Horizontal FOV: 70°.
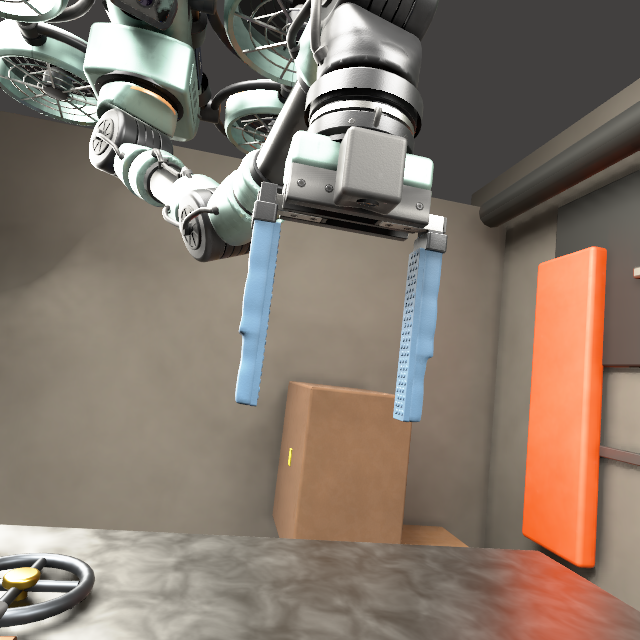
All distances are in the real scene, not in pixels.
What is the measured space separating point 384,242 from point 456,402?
688 mm

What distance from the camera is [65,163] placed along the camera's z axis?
1588 mm

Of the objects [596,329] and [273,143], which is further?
[596,329]

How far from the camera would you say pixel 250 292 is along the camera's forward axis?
242 mm

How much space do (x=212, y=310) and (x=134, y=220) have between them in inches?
16.44

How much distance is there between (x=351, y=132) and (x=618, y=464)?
1.36m

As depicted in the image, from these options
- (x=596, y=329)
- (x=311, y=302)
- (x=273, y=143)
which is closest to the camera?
(x=273, y=143)

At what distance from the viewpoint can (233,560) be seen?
26.35 inches

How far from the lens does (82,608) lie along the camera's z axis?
1.643 ft

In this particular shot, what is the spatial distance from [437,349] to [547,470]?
581 millimetres

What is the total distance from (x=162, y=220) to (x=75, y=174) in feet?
1.07

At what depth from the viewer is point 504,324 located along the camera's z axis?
182.9 centimetres

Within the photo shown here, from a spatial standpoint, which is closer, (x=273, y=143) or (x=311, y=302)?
(x=273, y=143)

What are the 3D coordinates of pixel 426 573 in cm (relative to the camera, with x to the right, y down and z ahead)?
(16.4, 39.1, 70.4)

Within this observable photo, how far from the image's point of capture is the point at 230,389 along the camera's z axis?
1.63 m

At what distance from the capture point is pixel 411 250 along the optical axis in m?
1.82

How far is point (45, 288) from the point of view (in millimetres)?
1537

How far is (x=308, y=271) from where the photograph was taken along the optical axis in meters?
1.72

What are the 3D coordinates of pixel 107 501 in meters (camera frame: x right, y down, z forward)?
(-0.703, 0.601, 1.513)

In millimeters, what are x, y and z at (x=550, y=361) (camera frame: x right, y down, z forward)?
(725, 131, 1437)

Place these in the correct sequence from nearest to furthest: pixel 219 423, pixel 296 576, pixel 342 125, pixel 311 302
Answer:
1. pixel 342 125
2. pixel 296 576
3. pixel 219 423
4. pixel 311 302

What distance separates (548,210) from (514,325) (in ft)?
1.44

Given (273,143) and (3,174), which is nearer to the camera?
(273,143)
